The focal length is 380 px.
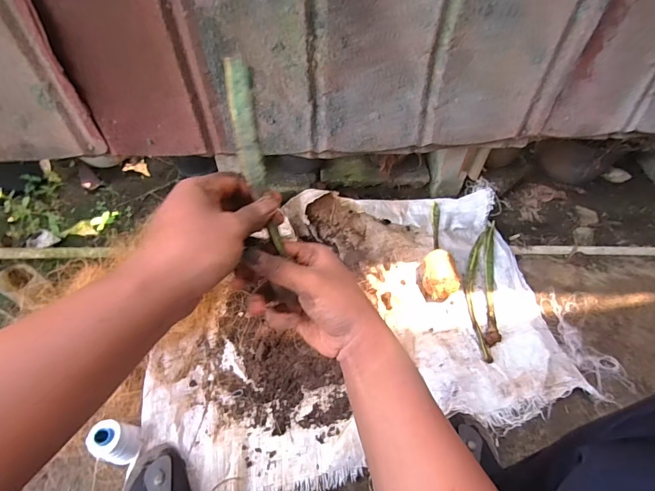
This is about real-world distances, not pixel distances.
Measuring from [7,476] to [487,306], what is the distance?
82.0 cm

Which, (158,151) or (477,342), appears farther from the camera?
(477,342)

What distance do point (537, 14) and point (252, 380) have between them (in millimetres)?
773

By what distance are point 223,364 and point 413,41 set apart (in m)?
0.660

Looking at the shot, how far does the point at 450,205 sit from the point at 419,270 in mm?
205

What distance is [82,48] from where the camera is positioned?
54.4 cm

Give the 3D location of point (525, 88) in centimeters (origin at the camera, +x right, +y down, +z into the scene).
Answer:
(34.3, -27.2, 65.7)

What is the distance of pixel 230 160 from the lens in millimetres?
818

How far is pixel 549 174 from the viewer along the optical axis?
103.5 cm

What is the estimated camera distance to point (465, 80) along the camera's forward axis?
2.125ft

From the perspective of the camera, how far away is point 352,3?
539 millimetres

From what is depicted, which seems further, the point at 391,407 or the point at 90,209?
the point at 90,209

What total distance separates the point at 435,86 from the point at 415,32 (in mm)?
101

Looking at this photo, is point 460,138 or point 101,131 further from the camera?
point 460,138

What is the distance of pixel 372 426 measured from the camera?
1.069 feet

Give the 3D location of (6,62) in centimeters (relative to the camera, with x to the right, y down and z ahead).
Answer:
(-46.5, -26.6, 55.0)

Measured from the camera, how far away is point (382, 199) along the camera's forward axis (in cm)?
97.9

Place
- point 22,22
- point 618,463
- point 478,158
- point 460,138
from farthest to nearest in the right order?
point 478,158
point 460,138
point 22,22
point 618,463

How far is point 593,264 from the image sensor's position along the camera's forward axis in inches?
35.48

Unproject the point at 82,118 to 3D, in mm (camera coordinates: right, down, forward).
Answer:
(-406, -210, 628)

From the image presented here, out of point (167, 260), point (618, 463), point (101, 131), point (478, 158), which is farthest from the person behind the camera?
point (478, 158)

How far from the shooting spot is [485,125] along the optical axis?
0.713 metres

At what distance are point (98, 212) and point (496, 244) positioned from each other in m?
0.943
